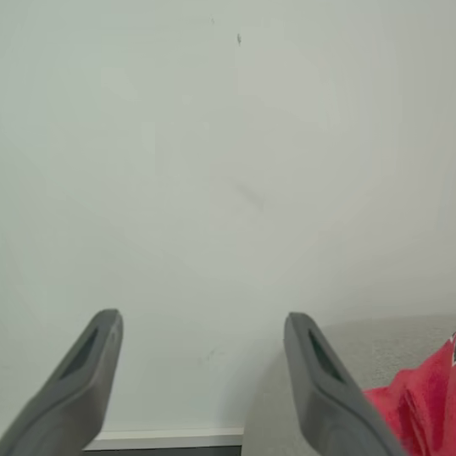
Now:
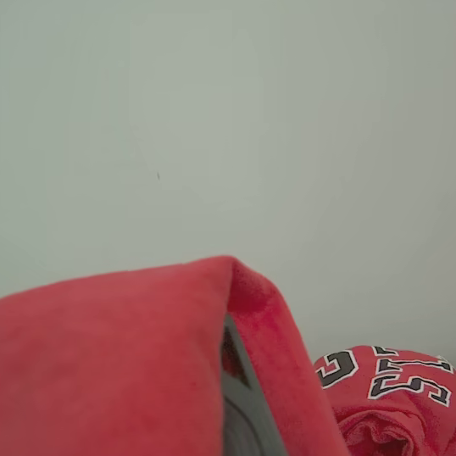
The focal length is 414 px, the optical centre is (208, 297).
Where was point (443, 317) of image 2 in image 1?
out of view
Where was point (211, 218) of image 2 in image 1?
[296, 105]
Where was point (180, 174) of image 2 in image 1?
[259, 38]
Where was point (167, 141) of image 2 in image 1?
out of view
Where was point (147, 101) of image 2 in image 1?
out of view
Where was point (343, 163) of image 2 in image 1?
out of view
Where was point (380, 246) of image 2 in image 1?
out of view
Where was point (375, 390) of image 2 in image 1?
out of view
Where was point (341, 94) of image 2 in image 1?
out of view
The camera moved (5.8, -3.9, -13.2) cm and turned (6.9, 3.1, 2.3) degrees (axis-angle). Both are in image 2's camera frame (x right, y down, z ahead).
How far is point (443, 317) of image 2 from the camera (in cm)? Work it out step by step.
In image 1: out of view, so can't triangulate
Depth ~ 67.5 cm
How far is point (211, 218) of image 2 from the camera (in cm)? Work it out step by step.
In image 1: (296, 105)
Lens distortion: small
Without the rotation = (296, 105) rotated by (-6.9, -3.1, -2.3) degrees = (263, 161)
Shift in y = 161 - 218 = -57 px
Pixels from centre = 161 - 297 = -136 px
Depth = (focal length * move down - pixels from centre * move ahead) / shift = (414 * (-3.9) - (-136) * (-13.2)) / (-57) = (-1614.6 - 1795.2) / (-57) = -3409.8 / (-57) = 59.8 cm
